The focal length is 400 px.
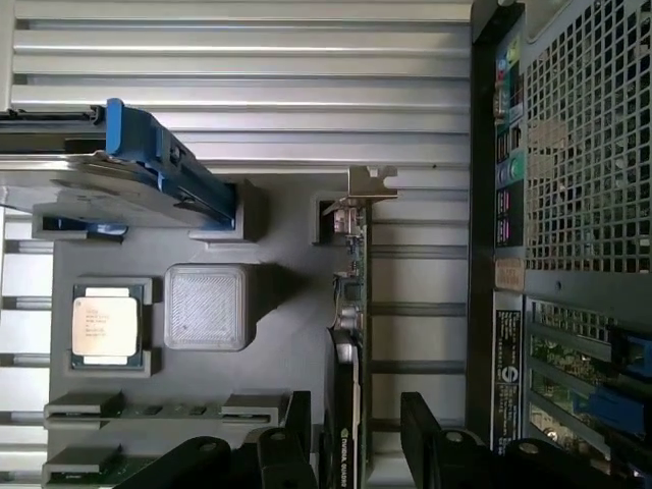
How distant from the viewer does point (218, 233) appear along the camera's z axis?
0.778 feet

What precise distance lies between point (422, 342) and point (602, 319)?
0.435ft

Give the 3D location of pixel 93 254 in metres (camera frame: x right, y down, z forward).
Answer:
(-0.159, 0.003, 0.272)

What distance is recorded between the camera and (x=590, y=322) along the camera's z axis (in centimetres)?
16.1

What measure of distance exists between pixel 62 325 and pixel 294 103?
8.68 inches

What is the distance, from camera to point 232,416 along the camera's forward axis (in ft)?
0.806

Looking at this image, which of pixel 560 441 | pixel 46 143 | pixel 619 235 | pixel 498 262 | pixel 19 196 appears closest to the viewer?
pixel 46 143

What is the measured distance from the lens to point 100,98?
28.3cm

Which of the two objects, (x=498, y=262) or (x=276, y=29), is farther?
(x=276, y=29)

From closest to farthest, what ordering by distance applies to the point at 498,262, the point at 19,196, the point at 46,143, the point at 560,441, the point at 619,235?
1. the point at 46,143
2. the point at 619,235
3. the point at 19,196
4. the point at 560,441
5. the point at 498,262

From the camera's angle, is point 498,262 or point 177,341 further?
point 498,262

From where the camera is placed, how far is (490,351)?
0.831 ft

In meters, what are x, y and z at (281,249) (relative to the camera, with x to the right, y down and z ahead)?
(-0.029, 0.000, 0.272)

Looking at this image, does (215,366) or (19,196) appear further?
(215,366)

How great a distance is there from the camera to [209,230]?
238 mm

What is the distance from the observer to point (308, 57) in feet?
0.927

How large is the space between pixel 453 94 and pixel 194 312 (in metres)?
0.238

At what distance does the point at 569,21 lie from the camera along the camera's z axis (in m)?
0.176

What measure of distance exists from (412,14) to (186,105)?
172 mm

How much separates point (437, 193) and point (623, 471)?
0.184 metres

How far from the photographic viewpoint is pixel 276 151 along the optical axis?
0.280m

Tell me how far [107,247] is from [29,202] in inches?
3.61

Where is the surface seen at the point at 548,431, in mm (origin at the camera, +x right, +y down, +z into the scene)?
(128, 104, 227)
